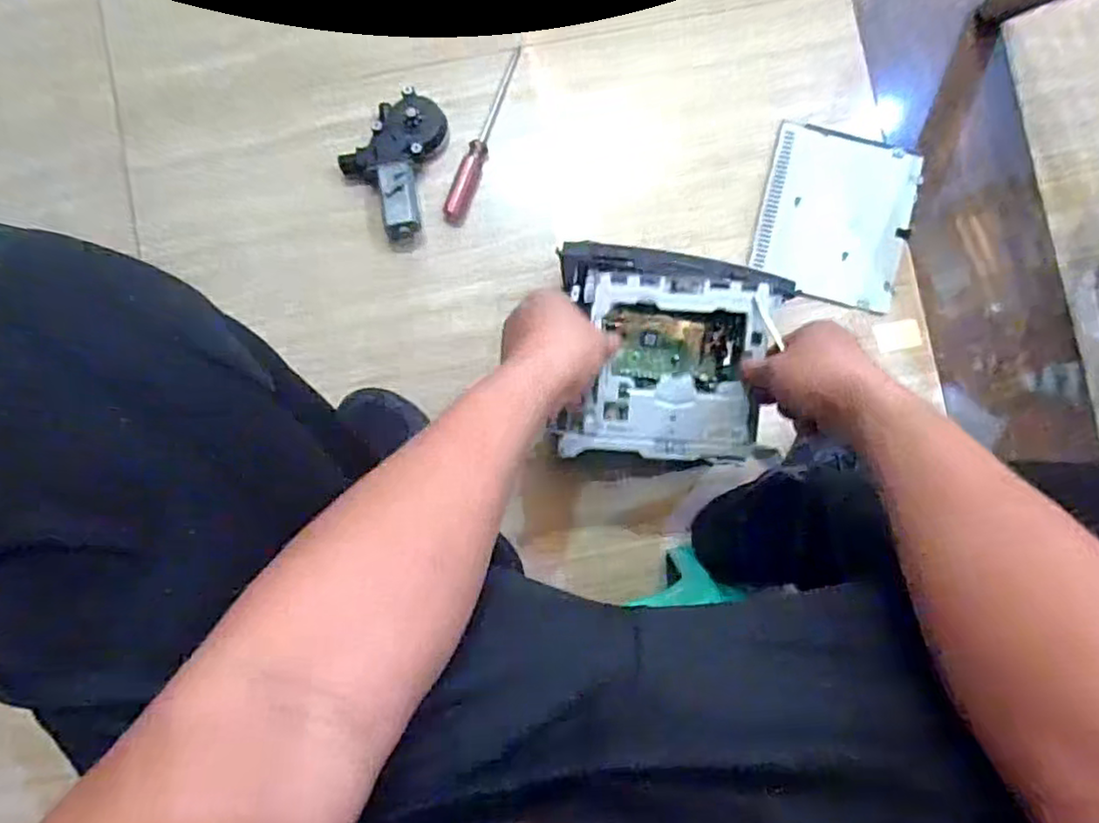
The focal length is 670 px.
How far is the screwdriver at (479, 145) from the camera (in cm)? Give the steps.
Edges: (521, 46), (450, 224)
Real size across the line of sight ≈ 20.6 cm
Apparent size = √((521 − 450)² + (224 − 46)²) = 192 px
Depth = focal length × real size ÷ apparent size = 670 × 20.6 ÷ 192 = 71.9 cm
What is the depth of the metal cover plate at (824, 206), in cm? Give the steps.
Edges: (854, 135), (815, 299)
Real size across the line of sight ≈ 18.4 cm
Apparent size = √((854 − 815)² + (299 − 135)²) = 169 px
Depth = focal length × real size ÷ apparent size = 670 × 18.4 ÷ 169 = 72.9 cm
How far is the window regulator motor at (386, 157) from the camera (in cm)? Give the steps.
Edges: (409, 88), (397, 244)
Real size across the line of sight ≈ 16.4 cm
Apparent size = √((409 − 397)² + (244 − 88)²) = 156 px
Depth = focal length × real size ÷ apparent size = 670 × 16.4 ÷ 156 = 70.4 cm
